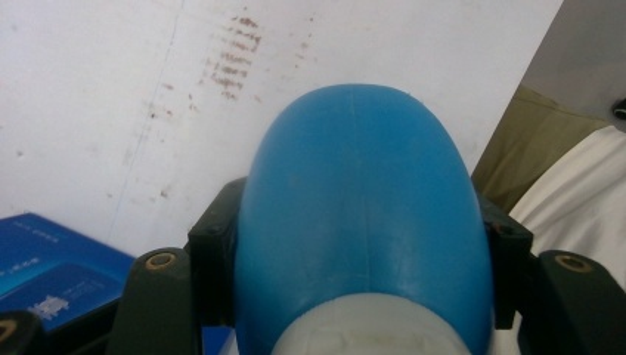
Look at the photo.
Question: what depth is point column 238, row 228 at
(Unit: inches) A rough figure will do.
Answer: Approx. 3 inches.

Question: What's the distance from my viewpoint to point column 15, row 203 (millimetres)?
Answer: Approx. 339 millimetres.

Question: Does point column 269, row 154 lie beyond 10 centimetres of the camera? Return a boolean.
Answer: False

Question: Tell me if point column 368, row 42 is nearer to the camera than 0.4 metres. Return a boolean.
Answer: True

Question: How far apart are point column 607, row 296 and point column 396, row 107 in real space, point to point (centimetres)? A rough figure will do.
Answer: Approx. 6 centimetres.

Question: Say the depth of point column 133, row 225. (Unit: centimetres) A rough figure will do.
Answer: Approx. 33 centimetres.

